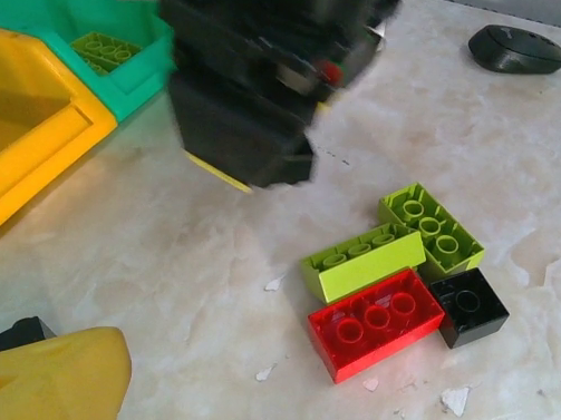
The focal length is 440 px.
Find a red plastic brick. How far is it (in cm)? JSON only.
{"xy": [378, 321], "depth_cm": 22.6}
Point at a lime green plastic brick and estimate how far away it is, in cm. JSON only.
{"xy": [453, 251], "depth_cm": 25.4}
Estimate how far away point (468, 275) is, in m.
0.241
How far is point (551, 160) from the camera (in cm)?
34.6
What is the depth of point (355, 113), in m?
0.372
